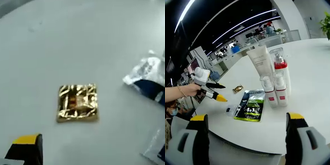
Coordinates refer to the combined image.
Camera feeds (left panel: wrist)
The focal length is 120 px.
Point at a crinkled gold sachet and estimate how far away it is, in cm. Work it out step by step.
Location: (77, 103)
Edge pixels: (58, 103), (97, 101)
Size in the image = sqrt((97 - 58)^2 + (103 - 101)^2) = 39 px
Real size: about 6.1 cm
Depth = focal length * real size / size in the image = 120 * 6.1 / 39 = 18.8 cm
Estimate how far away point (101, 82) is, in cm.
20.0
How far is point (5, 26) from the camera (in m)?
0.39
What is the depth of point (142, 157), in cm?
13.1
